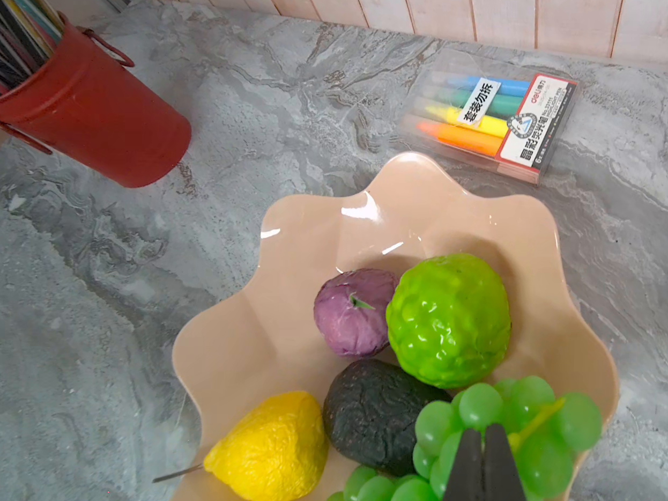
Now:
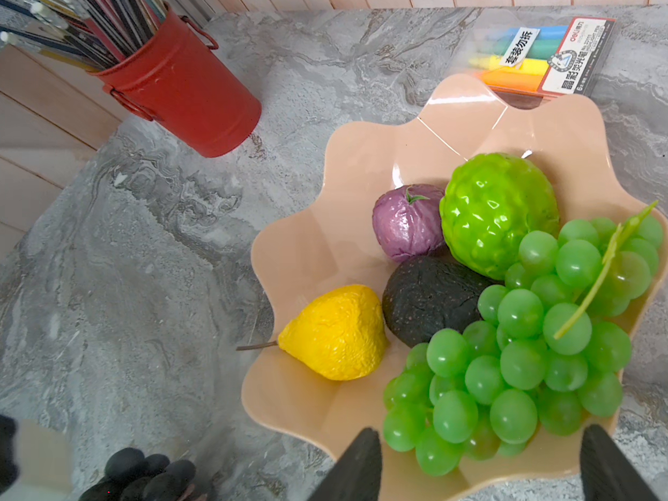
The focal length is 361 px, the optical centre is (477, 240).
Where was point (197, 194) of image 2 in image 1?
[113, 233]
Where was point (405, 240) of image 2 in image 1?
[349, 341]
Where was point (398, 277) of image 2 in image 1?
[340, 390]
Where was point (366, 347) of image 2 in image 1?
[306, 472]
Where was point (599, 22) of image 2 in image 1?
[561, 84]
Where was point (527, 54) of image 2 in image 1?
[486, 111]
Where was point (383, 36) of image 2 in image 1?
[333, 59]
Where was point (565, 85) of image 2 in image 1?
[524, 155]
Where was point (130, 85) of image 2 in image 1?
[20, 117]
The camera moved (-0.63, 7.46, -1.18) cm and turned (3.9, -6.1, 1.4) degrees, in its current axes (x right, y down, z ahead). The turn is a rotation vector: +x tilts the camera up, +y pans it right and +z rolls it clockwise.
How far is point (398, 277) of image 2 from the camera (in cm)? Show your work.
In image 1: (340, 390)
Lens distortion: small, but non-square pixels can throw off triangulation
Estimated depth: about 21.8 cm
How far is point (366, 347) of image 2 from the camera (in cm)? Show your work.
In image 1: (306, 472)
Lens distortion: small, but non-square pixels can throw off triangulation
Estimated depth: about 20.4 cm
